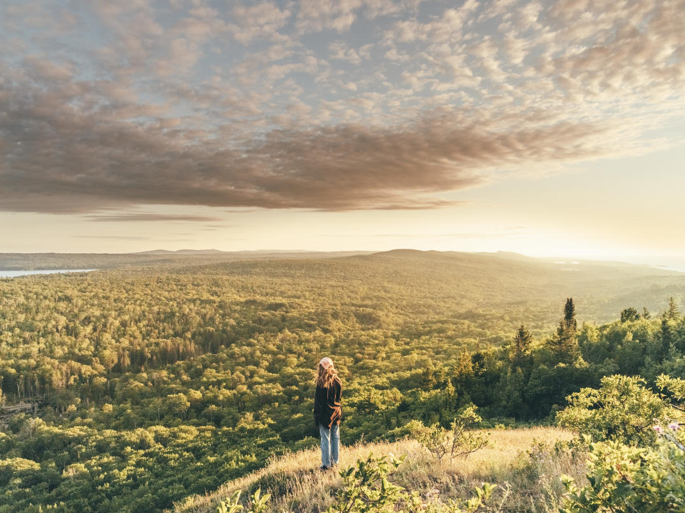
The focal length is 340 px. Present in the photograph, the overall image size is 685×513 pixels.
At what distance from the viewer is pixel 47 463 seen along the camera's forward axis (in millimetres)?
66691

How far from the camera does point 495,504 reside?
7965 mm

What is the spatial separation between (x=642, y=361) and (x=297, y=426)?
58722 mm

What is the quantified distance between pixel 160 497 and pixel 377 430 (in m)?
32.3

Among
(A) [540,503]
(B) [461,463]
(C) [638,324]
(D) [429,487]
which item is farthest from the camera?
(C) [638,324]

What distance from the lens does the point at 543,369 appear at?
56.0 m

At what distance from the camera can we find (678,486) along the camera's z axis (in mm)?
3438

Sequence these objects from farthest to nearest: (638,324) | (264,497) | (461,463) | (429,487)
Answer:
(638,324), (461,463), (429,487), (264,497)

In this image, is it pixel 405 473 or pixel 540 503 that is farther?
pixel 405 473

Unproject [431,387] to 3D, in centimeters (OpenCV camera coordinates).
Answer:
(1651, 2490, 6412)

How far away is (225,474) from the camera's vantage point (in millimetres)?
48315

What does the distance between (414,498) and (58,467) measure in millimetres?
91750

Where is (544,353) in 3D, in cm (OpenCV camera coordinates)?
(3680, 1794, 6326)

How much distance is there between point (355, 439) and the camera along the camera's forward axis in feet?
147

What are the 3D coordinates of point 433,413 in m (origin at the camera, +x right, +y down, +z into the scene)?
(13.54, 23.86, 51.46)

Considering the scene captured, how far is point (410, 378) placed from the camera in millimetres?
77894

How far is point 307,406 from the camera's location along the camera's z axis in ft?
241

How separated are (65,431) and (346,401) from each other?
66989 mm

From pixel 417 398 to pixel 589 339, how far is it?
36.4 metres

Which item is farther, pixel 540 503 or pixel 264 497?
pixel 540 503

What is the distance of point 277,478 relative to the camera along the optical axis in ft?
35.2

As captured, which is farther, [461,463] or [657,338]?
[657,338]

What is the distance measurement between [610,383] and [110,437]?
90.0 metres
